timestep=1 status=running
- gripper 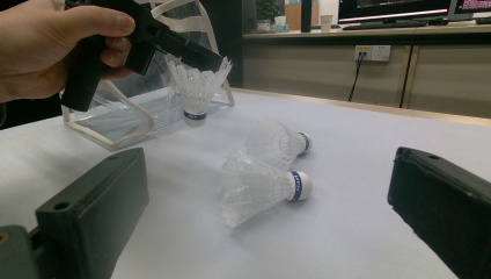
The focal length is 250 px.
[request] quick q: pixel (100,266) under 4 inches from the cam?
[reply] yes
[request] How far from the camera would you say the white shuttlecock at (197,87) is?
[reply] 10.2 inches
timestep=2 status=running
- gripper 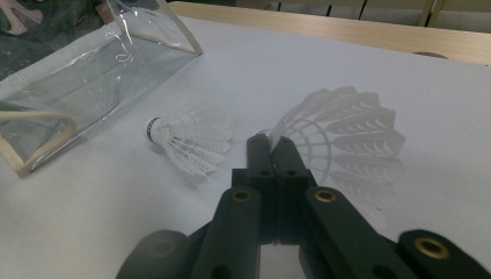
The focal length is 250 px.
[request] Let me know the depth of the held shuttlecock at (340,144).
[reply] 5.6 inches
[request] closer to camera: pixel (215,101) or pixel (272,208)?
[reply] pixel (272,208)
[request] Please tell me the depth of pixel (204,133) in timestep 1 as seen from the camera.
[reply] 15.3 inches
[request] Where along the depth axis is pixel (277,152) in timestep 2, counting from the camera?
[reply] 3.8 inches
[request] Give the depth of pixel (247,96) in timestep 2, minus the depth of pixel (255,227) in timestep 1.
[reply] 2.5 inches
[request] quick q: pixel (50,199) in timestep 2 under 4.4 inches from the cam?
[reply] no
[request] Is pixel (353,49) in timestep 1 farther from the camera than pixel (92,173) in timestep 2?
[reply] yes
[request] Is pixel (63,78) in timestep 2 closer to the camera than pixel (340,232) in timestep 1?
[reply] no
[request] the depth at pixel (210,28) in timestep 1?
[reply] 16.7 inches
